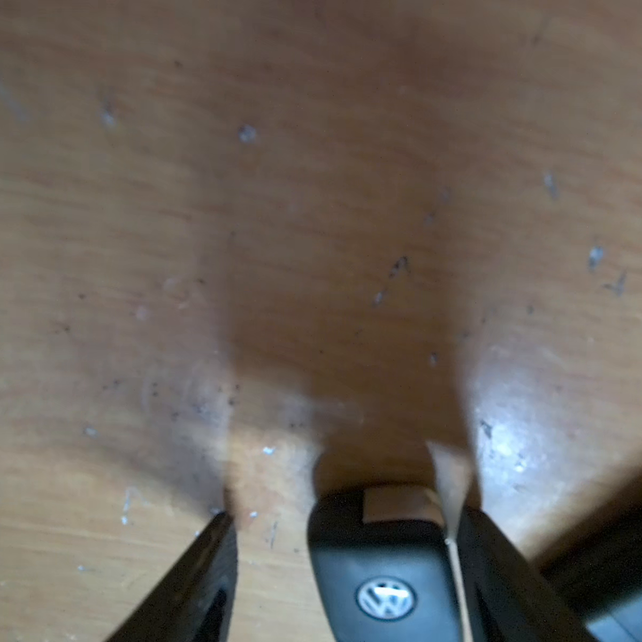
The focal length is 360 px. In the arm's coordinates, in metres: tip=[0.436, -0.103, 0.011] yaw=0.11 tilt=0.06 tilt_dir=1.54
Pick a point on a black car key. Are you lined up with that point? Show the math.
Black car key: at (380, 558)
Spot straight below the gripper: (342, 528)
Offset right in the picture ≈ 0.008 m
Offset up in the picture ≈ 0.012 m (as if seen from straight overhead; perspective puts the point's pixel below the landing spot)
Picture right, in the arm's axes = (cos(yaw), sin(yaw)) = (cos(0.11), sin(0.11)) = (0.994, 0.110)
Picture up, in the arm's axes = (-sin(yaw), cos(yaw)) = (-0.110, 0.994)
Move = offset right * picture right + offset up * picture up = 0.008 * (0.994, 0.110) + 0.012 * (-0.110, 0.994) = (0.007, 0.013) m
Goal = tip + move = (0.436, -0.103) + (0.007, 0.013) = (0.443, -0.090) m
Length of the move = sqrt(0.007^2 + 0.013^2) = 0.015 m
Lined up (within 0.02 m)? 0.015 < 0.02, so yes
